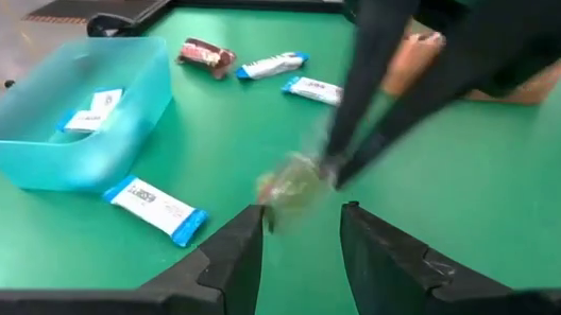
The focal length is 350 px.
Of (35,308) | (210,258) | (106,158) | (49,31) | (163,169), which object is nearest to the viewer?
(35,308)

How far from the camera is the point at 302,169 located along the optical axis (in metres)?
0.112

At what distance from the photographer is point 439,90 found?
0.351 feet

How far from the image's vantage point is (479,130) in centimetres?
33.9

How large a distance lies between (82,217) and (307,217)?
191 millimetres

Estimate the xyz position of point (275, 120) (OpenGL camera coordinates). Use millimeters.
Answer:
(-5, 40, -369)

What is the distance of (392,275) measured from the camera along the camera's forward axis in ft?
0.231

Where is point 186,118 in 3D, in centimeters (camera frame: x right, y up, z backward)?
(-10.5, 4.4, -38.2)

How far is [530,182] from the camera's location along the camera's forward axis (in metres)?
0.288

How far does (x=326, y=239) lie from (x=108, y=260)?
0.166 meters

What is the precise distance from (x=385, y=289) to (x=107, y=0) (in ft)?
12.876

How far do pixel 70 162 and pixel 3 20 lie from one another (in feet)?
12.671

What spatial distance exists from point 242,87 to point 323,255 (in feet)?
0.799

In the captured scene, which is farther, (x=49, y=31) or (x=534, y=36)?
(x=49, y=31)

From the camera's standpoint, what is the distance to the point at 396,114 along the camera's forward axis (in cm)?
11.0

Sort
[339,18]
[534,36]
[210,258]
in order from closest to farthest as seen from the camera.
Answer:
[210,258] < [534,36] < [339,18]

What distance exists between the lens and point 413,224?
10.47 inches

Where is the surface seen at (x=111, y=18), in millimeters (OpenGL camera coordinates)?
(-267, 219, -530)

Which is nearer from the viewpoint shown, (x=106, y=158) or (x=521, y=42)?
(x=521, y=42)

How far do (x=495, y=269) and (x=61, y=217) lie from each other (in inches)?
13.40

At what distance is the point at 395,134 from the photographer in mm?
111

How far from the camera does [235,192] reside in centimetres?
29.9

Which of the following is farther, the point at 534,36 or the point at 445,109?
the point at 445,109
